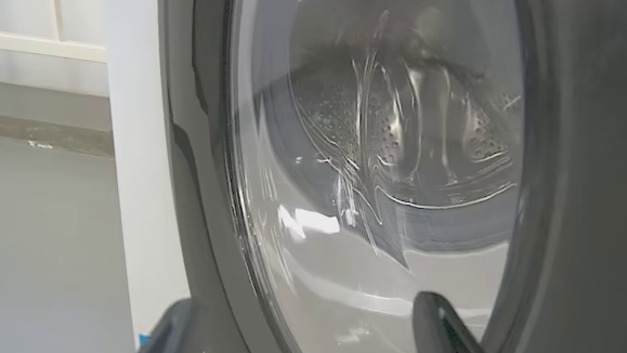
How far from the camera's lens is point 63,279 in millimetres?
837

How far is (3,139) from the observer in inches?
50.53

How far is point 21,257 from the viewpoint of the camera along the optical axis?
881 mm

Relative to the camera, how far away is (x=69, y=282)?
83.3 centimetres

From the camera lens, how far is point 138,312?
0.560 m

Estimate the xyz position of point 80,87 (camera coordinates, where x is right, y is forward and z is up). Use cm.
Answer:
(-59.9, 139.7, 22.7)

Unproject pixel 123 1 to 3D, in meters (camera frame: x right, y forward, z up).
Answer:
(-0.146, 0.421, 0.133)

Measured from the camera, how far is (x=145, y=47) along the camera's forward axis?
0.433 metres

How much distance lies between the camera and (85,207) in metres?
1.044

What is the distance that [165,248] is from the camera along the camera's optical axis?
1.691 ft

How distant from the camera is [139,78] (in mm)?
447
